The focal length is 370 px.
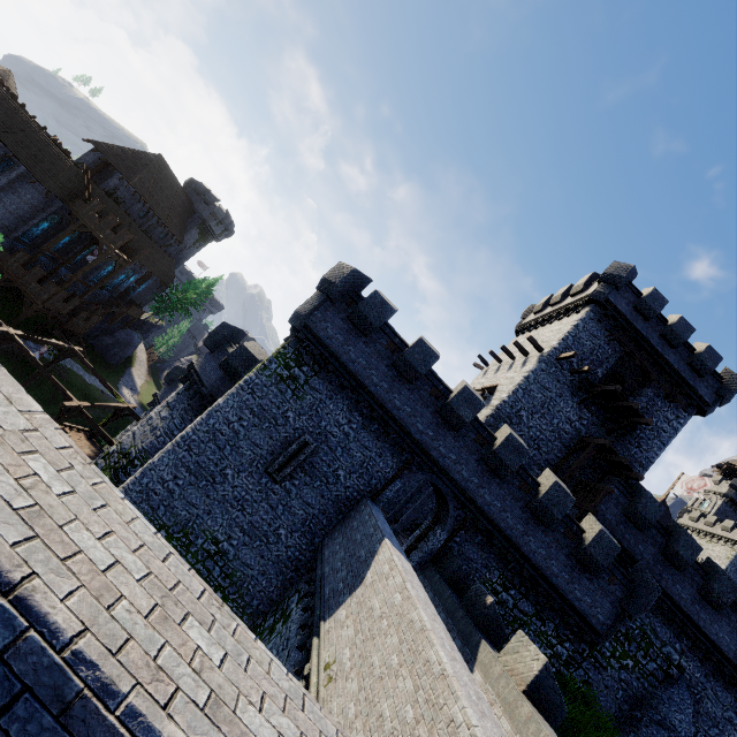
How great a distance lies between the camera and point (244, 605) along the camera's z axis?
15.7 meters

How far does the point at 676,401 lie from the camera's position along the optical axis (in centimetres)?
2339

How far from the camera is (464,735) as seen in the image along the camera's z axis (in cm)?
439

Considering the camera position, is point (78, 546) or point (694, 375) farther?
point (694, 375)

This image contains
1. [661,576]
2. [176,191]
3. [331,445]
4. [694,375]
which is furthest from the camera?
[176,191]

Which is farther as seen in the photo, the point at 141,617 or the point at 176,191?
the point at 176,191

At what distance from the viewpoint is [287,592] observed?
51.3ft

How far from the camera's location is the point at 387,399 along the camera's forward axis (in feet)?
55.5

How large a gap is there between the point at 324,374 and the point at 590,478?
1809cm

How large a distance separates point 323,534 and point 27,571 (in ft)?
53.7

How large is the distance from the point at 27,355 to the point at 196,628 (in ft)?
93.0

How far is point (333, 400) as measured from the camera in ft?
56.1

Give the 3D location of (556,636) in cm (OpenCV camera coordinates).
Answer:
(869, 1235, 1700)

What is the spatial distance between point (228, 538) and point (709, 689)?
27.4m

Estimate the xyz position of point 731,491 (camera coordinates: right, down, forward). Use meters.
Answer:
(61.87, 20.88, 62.75)

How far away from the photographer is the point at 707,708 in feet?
66.4

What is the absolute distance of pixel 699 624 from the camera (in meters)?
20.2

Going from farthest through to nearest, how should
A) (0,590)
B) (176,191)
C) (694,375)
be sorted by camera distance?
1. (176,191)
2. (694,375)
3. (0,590)

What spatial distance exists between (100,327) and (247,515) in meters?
50.0

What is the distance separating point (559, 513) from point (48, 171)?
47.9 m

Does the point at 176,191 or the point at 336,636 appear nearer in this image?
the point at 336,636

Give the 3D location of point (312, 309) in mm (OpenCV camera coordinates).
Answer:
(-2553, -2711, 16844)

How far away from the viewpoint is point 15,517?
5.04ft
